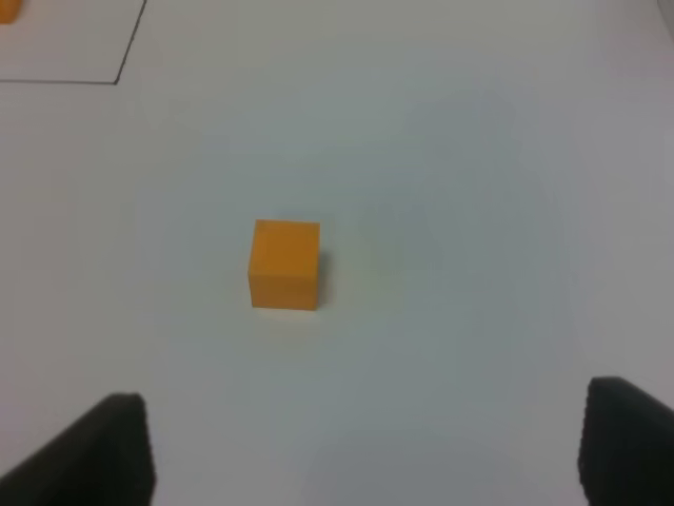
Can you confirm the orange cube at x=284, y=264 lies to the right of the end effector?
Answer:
no
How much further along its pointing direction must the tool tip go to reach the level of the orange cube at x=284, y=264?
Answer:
Looks like 9.8 in.
